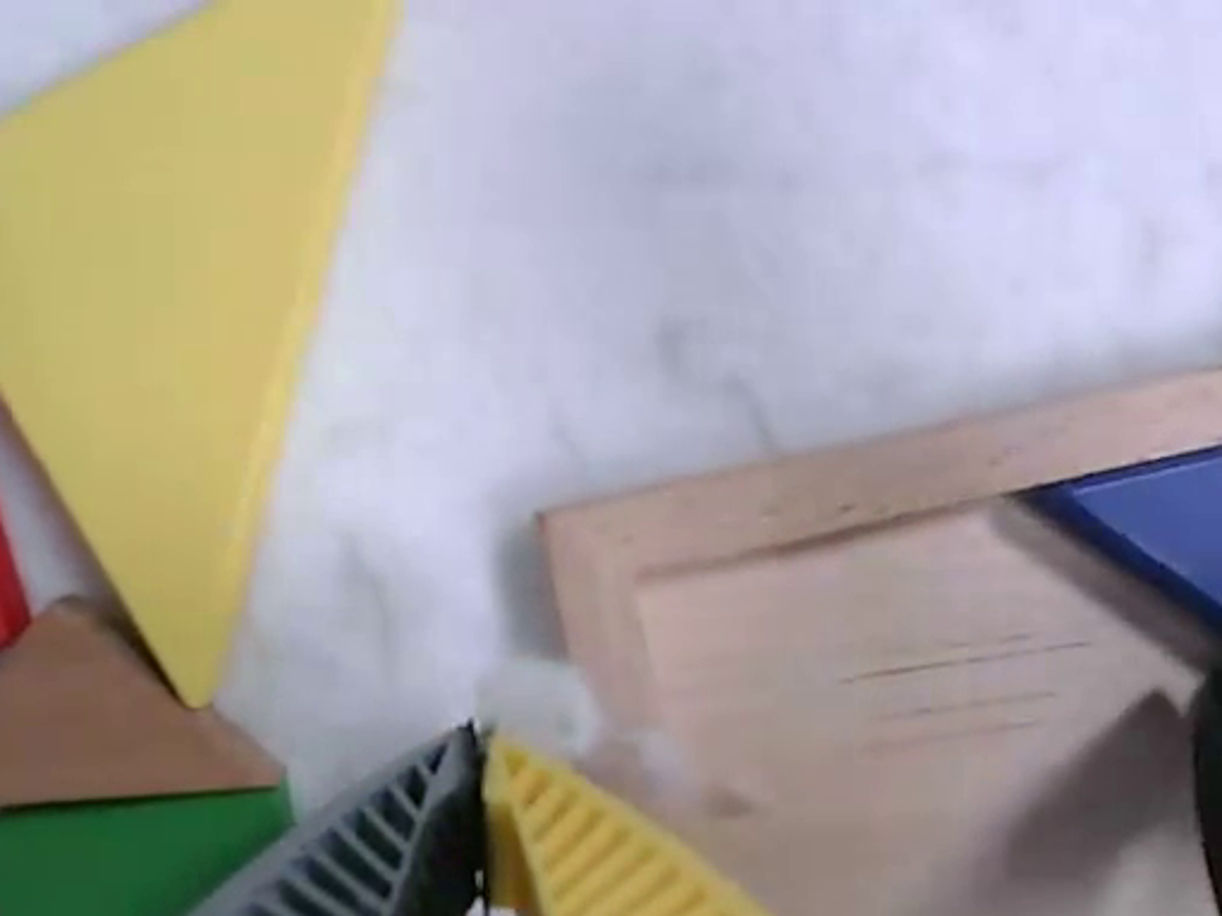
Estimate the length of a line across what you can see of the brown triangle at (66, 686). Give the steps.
Physical size ≈ 2.3 cm
Opposite edges: (60, 604), (76, 799)
Size in pixels = √((76 - 60)² + (799 - 604)²) = 196 px
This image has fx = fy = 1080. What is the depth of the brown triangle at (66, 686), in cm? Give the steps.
Depth = focal length · physical size / size in pixels = 1080 · 2.3 / 196 = 12.7 cm
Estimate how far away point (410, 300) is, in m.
0.135
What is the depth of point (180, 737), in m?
0.129
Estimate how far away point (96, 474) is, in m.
0.125
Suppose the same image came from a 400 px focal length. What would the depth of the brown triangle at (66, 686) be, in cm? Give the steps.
Depth = focal length · physical size / size in pixels = 400 · 2.3 / 196 = 4.7 cm
